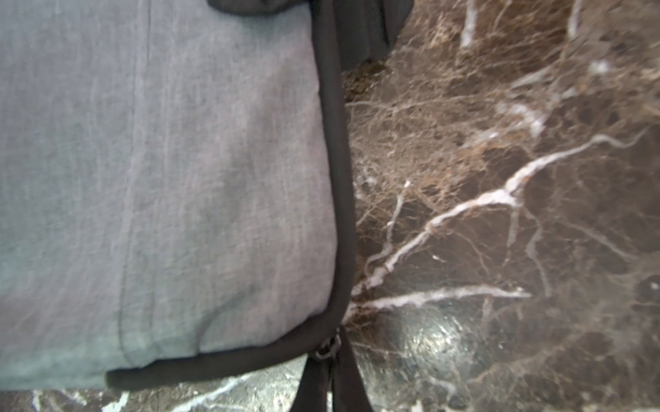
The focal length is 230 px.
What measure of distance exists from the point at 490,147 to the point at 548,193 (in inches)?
1.41

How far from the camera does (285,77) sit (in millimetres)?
86

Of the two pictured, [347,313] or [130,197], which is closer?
[130,197]

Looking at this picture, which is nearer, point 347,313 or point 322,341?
point 322,341

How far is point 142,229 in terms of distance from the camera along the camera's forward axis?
77 millimetres

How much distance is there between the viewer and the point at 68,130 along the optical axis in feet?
0.279

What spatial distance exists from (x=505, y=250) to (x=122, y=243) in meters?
0.166

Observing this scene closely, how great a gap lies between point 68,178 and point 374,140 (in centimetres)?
13.2

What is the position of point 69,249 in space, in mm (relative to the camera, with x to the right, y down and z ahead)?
(-89, 14, 79)

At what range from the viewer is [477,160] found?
0.407 ft

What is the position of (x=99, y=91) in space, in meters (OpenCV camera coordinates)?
(-0.085, -0.040, 0.086)

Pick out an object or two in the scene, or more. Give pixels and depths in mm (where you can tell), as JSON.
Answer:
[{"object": "black zipper band", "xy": [339, 179]}, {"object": "zippered laptop bag", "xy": [160, 179], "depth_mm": 79}]

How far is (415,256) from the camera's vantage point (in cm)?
12.3

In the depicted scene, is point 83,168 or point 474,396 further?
point 474,396

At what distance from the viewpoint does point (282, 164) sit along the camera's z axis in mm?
84

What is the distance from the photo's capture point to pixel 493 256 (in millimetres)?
119

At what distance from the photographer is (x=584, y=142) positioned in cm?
11.9

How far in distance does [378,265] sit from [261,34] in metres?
0.111
